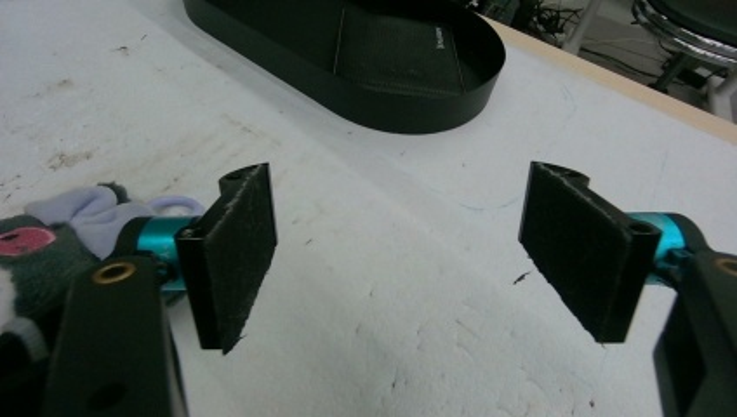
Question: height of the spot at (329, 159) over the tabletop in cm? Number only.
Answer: 0.0

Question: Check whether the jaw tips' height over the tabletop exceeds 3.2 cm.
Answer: yep

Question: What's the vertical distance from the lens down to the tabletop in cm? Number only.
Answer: 16.7

